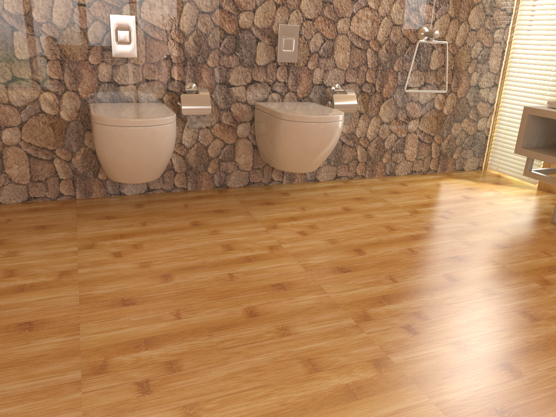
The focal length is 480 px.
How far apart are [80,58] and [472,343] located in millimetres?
2119

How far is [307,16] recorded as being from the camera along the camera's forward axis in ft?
8.83

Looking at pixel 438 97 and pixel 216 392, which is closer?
pixel 216 392

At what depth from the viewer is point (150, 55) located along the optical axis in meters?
2.46

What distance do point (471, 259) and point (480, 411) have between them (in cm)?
97

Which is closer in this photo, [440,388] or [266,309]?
[440,388]

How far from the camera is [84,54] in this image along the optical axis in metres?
2.34

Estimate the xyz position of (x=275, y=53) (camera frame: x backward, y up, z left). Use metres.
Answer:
(-2.69, 0.87, 0.02)

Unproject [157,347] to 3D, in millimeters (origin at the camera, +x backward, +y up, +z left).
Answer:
(-1403, -404, 351)

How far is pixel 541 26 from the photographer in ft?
10.2

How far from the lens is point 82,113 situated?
242 centimetres

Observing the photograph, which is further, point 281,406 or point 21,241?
point 21,241

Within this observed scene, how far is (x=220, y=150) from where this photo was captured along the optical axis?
2.76 metres

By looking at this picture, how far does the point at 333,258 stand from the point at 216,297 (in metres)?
0.57

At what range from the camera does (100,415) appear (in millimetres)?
1146

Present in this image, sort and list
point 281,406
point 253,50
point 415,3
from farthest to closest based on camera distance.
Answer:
point 415,3
point 253,50
point 281,406

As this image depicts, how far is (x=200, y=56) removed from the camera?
2549mm

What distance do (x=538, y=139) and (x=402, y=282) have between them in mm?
1493

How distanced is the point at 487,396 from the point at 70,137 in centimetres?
216

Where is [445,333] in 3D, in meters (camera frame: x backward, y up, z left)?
(-1.54, -0.40, -0.54)

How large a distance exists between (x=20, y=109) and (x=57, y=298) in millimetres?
1152

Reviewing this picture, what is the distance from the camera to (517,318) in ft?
5.39

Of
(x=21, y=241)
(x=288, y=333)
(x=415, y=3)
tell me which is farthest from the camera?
(x=415, y=3)
